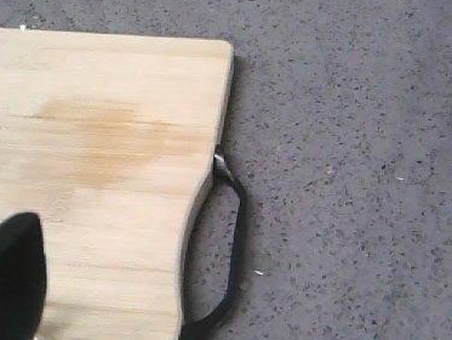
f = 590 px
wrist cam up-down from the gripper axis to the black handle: down: 4.6 inches
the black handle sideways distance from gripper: left: 1.2 inches
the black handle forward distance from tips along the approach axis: 4.1 inches
